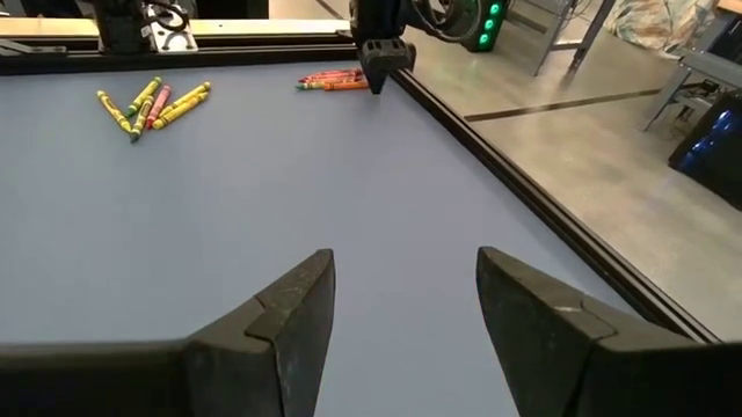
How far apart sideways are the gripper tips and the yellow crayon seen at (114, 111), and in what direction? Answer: 29.6 centimeters left, roughly.
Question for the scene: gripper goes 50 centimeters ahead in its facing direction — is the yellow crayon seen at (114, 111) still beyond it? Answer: No
